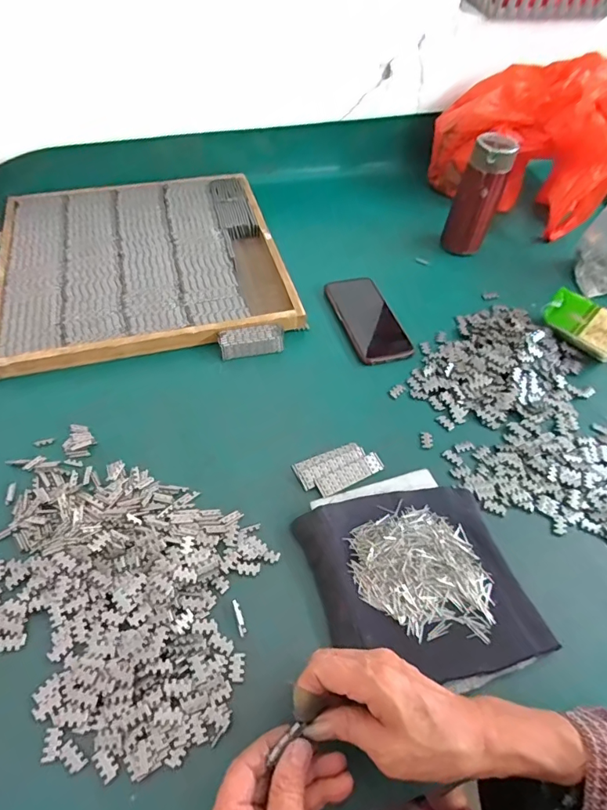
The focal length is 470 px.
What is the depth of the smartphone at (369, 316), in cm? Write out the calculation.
Edges: (347, 279), (391, 362)
Actual size across the line of sight ≈ 13.0 cm
Size in pixels = sqrt((391 - 347)^2 + (362 - 279)^2) = 94 px
Distance = focal length * actual size / size in pixels = 470 * 13.0 / 94 = 65.0 cm
